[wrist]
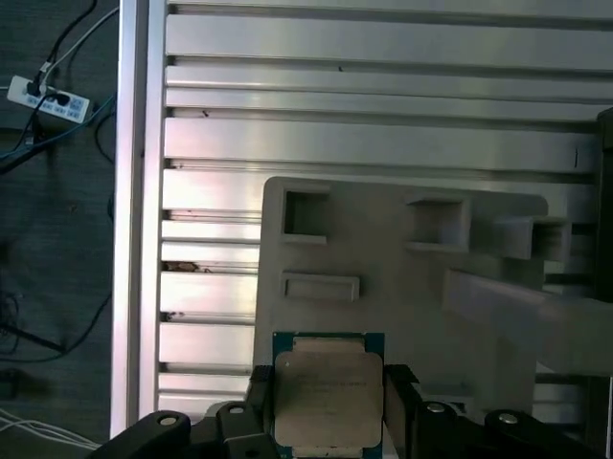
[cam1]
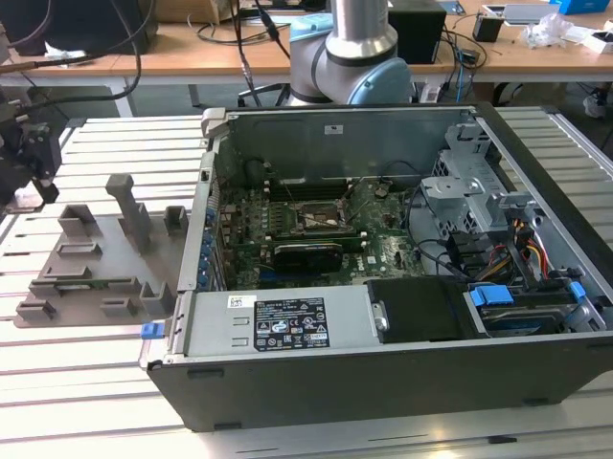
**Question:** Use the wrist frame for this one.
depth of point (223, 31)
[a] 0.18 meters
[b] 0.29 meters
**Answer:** b

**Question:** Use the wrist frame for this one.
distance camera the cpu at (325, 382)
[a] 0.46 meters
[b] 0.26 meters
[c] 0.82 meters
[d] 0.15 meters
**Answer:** d

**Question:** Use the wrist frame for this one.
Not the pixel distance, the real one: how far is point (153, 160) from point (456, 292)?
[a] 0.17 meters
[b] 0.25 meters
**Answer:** b

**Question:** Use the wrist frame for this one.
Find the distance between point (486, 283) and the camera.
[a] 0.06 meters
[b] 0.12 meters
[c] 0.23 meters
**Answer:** c

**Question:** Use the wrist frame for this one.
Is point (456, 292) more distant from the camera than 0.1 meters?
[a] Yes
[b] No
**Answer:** a

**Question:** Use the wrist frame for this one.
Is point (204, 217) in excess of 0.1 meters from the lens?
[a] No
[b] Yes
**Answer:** b

